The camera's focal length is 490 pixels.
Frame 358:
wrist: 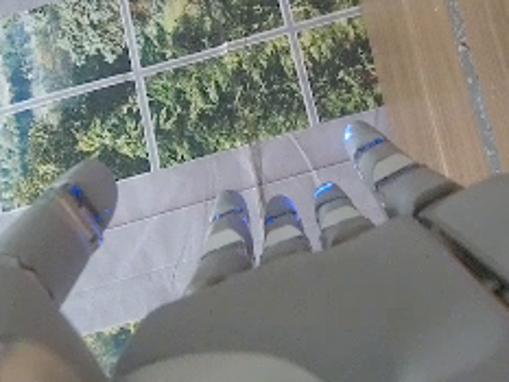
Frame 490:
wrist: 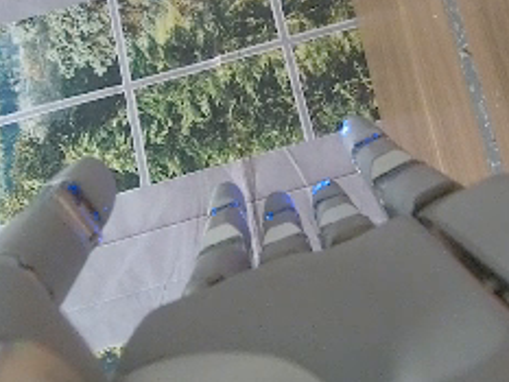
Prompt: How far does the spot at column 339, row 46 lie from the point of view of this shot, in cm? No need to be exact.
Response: 57

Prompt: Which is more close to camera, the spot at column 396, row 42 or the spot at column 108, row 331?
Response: spot at column 396, row 42

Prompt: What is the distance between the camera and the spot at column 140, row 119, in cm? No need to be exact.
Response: 58

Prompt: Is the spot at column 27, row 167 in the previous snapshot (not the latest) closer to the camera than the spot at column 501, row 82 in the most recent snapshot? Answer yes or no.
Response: No.

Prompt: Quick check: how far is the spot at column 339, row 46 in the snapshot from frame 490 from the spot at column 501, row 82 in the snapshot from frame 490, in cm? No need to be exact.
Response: 33

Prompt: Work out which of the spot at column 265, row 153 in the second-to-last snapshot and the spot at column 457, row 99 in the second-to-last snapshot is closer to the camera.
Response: spot at column 457, row 99 in the second-to-last snapshot

